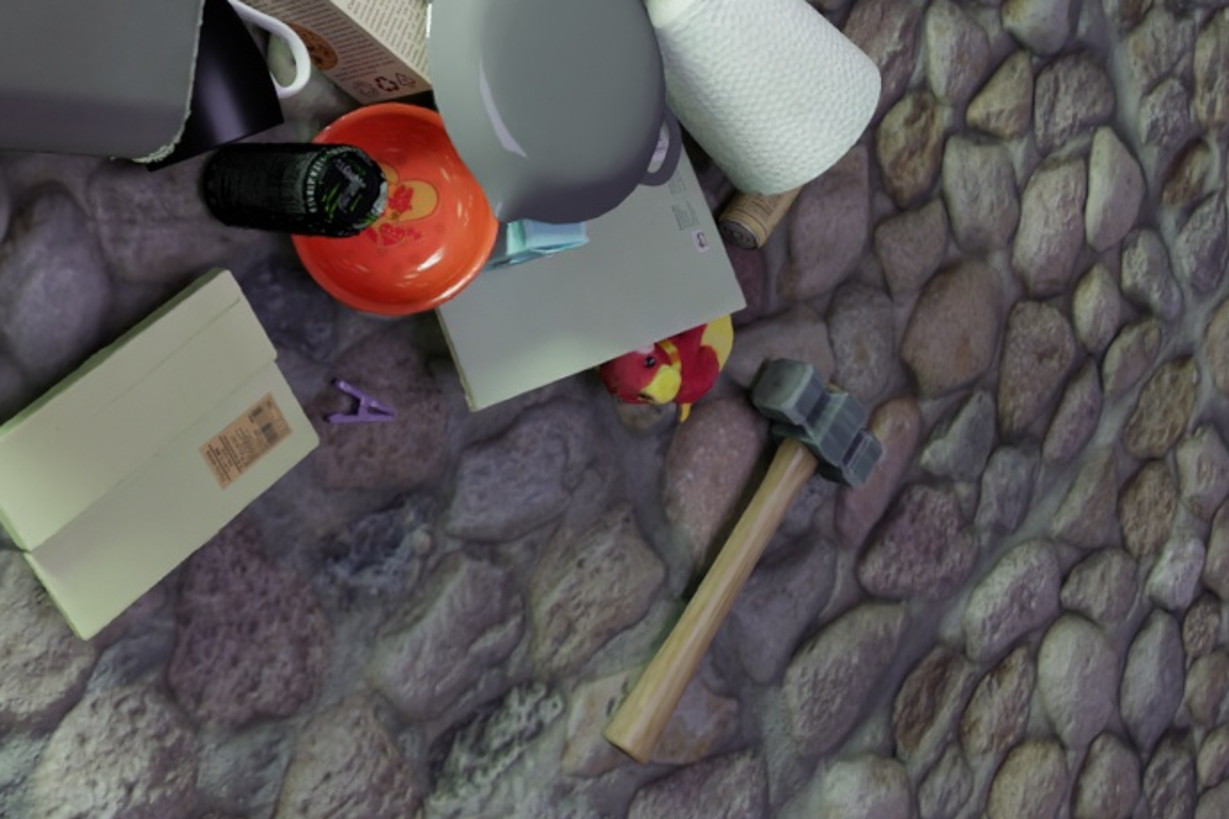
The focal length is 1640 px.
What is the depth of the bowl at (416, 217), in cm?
101.7
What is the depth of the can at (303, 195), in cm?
93.9
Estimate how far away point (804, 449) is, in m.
1.216
